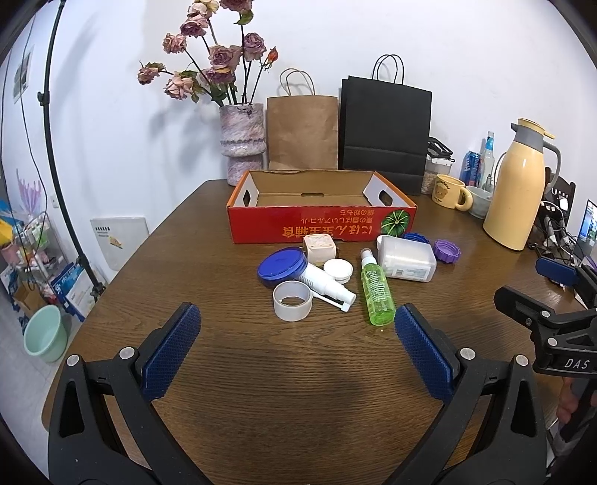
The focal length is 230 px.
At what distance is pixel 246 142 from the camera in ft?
1.83

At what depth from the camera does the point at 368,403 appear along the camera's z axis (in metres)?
0.16

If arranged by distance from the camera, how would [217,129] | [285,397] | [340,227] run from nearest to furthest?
[285,397] → [340,227] → [217,129]

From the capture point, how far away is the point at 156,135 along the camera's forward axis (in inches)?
25.31

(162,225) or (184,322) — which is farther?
(162,225)

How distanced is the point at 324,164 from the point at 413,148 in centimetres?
26.2

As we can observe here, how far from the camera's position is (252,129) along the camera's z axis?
0.55 m

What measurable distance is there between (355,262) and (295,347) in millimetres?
171

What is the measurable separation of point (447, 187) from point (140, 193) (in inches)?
42.05

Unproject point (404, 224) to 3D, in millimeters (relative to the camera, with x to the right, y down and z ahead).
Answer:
(191, -22, 379)

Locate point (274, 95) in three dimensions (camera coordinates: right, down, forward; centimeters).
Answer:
(-6.6, -42.0, 59.2)

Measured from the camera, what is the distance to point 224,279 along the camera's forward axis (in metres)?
0.31

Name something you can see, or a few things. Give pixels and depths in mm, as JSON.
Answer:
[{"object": "wooden table", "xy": [284, 392], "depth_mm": 175}, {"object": "blue lid", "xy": [282, 263], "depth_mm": 291}]

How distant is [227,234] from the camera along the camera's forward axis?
0.41 m

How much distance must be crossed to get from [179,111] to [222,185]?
12.21 inches

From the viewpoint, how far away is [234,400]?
0.16 m

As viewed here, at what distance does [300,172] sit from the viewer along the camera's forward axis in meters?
0.55

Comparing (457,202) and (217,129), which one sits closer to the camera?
(457,202)
